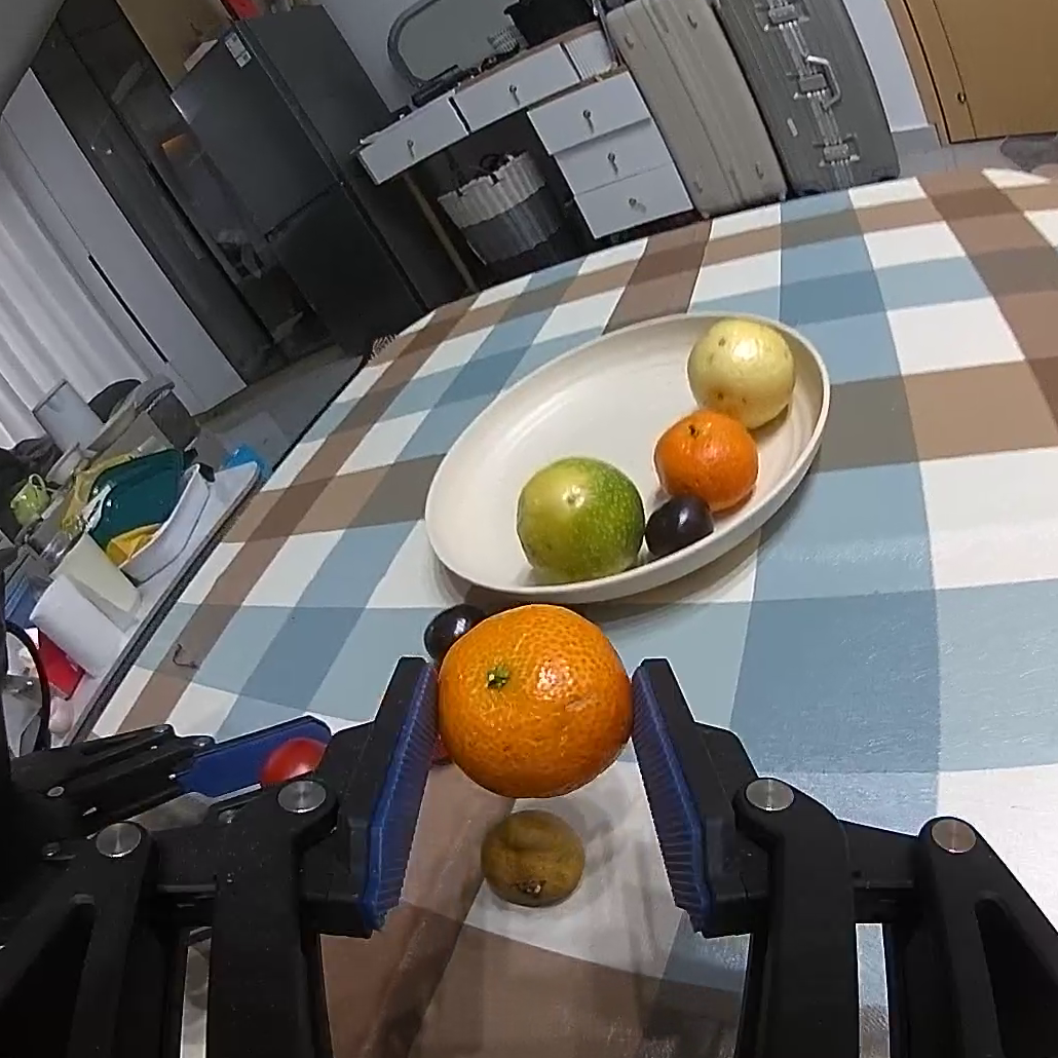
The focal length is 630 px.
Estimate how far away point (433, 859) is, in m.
0.212
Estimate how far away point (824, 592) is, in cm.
22.0
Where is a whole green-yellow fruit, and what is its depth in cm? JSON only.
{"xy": [579, 519], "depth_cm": 23.8}
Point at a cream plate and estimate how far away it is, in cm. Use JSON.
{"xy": [607, 399], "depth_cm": 39.2}
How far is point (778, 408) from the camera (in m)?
0.280
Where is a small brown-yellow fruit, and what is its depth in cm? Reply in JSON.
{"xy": [533, 853], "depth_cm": 17.0}
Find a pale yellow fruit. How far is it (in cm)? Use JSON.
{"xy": [739, 370], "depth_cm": 27.1}
